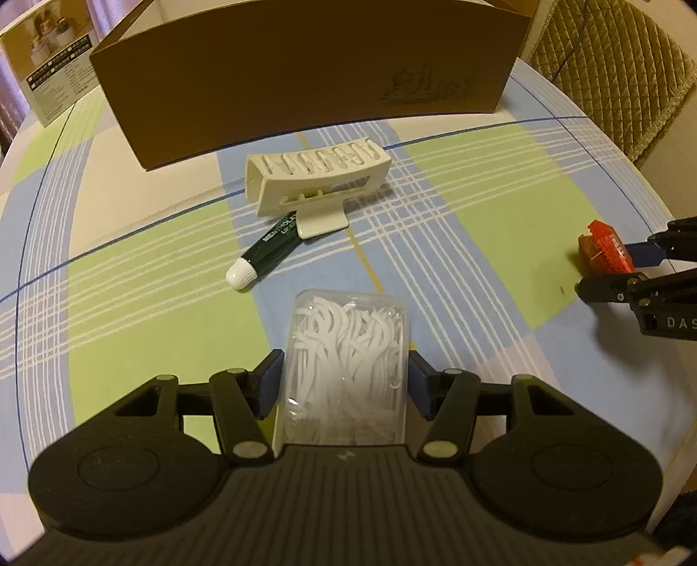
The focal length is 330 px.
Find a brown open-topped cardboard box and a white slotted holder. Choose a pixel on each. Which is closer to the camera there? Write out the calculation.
Brown open-topped cardboard box: at (221, 75), depth ≈ 17.9 cm
White slotted holder: at (289, 181), depth ≈ 15.8 cm
Comparison: 15.8 < 17.9
Closer to the camera: white slotted holder
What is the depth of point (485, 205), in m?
0.222
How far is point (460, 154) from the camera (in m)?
0.246
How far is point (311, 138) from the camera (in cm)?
24.4
